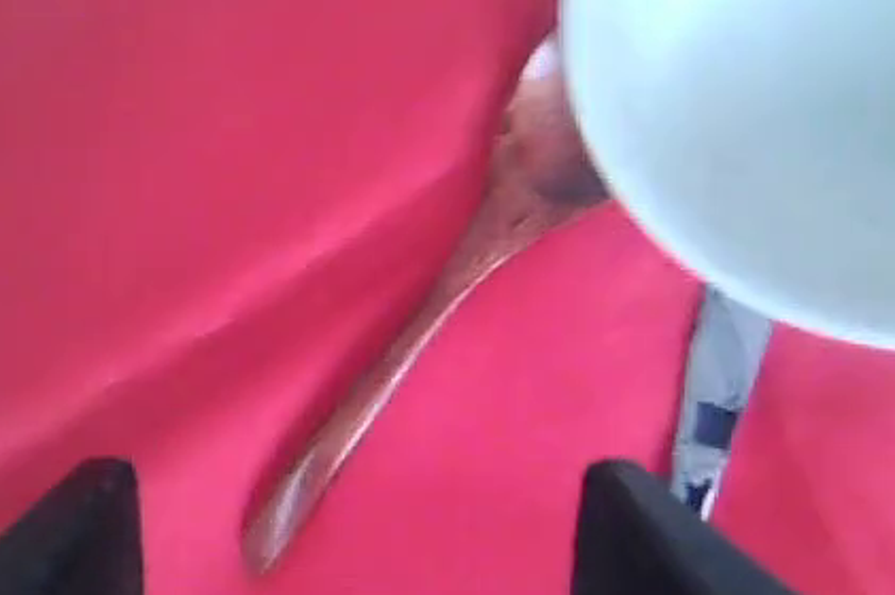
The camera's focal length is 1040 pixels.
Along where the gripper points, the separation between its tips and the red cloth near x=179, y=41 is 9 in.
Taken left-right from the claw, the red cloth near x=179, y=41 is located 2 in to the left.
